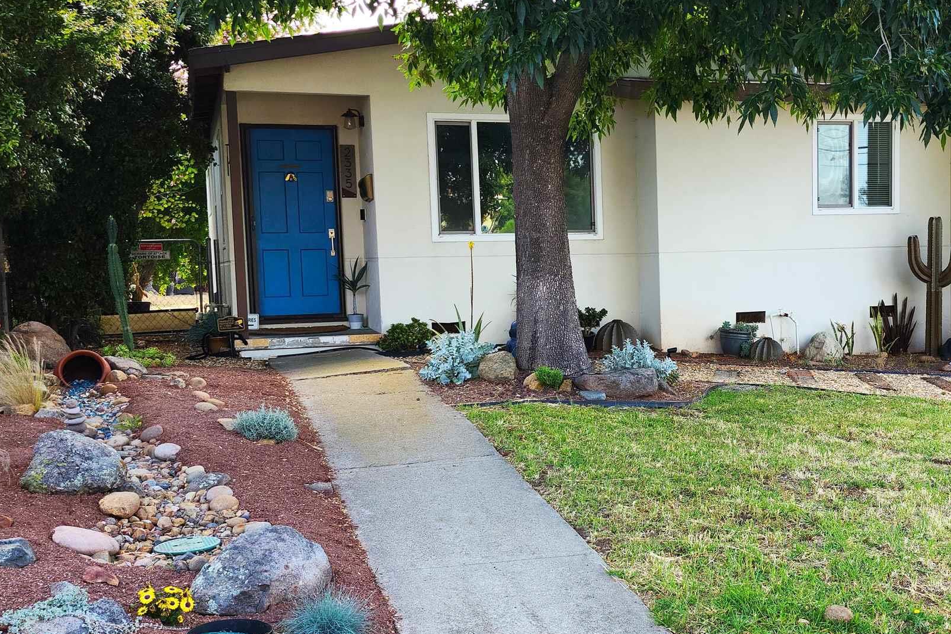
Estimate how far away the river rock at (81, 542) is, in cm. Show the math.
Opposite edges: (52, 535), (118, 548)
Real size ≈ 30.7 cm
Apparent size = √((118 - 52)² + (548 - 535)²) = 67 px
Focal length ≈ 1080 px
Depth = focal length × real size / apparent size = 1080 × 30.7 / 67 = 494.9 cm
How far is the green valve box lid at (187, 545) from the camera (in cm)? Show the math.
Opposite edges: (153, 549), (221, 541)
Real size ≈ 32.6 cm
Apparent size = √((221 - 153)² + (549 - 541)²) = 68 px
Depth = focal length × real size / apparent size = 1080 × 32.6 / 68 = 517.8 cm
